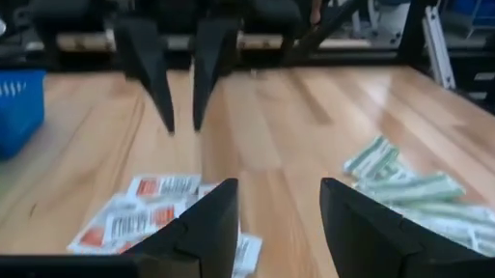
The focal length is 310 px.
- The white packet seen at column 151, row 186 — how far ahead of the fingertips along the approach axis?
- 156 mm
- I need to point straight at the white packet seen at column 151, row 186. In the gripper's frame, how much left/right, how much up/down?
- left: 104 mm, down: 82 mm
